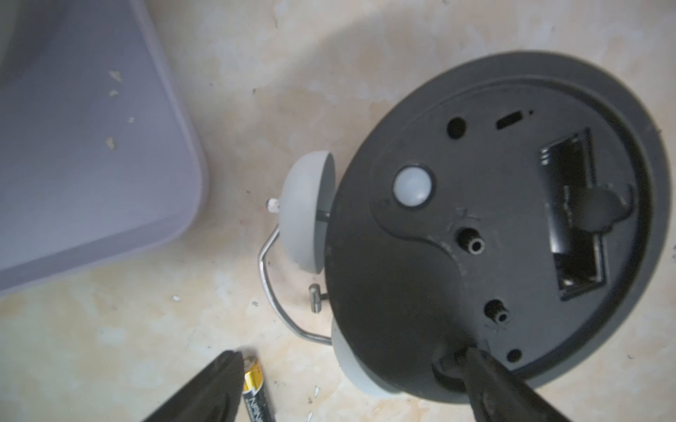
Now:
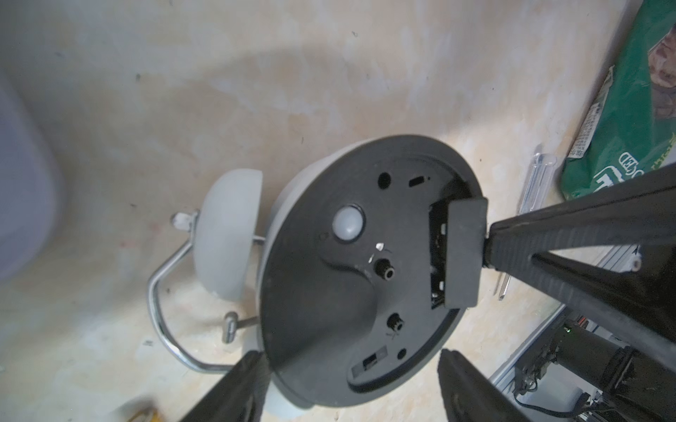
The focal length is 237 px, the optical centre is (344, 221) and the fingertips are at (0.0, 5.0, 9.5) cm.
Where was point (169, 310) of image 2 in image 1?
[273, 278]
